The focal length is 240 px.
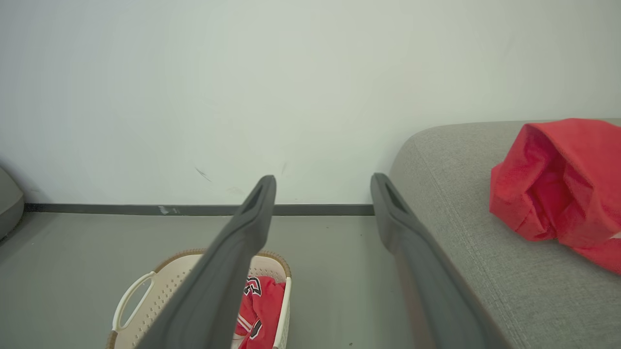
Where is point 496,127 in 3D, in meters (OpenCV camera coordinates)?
(0.343, -0.081, 0.434)

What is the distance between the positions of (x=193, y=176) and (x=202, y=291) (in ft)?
2.45

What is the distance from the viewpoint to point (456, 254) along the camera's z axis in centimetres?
27.6

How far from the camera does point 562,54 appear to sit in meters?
0.44

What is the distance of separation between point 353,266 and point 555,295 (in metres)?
0.46

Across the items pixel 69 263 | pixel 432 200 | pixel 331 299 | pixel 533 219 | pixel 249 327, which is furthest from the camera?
pixel 69 263

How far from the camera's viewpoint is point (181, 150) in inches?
26.86

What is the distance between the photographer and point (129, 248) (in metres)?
0.73

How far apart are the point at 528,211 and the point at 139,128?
2.664ft

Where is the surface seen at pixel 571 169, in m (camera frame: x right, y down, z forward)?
(0.213, -0.002, 0.186)

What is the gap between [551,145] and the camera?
7.82 inches

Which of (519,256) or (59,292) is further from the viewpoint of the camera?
(59,292)

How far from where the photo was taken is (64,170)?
2.543 feet

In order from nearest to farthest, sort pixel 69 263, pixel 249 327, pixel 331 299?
1. pixel 249 327
2. pixel 331 299
3. pixel 69 263

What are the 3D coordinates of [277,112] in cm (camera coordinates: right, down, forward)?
(-7.6, -14.4, 58.3)

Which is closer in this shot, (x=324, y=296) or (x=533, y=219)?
(x=533, y=219)

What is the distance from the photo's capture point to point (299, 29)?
0.47 metres

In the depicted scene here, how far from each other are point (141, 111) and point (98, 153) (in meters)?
0.25

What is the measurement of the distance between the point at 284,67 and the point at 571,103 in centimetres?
62.3

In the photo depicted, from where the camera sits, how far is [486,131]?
0.42 m

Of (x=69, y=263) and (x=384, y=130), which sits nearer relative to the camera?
(x=384, y=130)

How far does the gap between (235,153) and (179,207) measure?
0.33 m

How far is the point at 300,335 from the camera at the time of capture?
50.0 cm
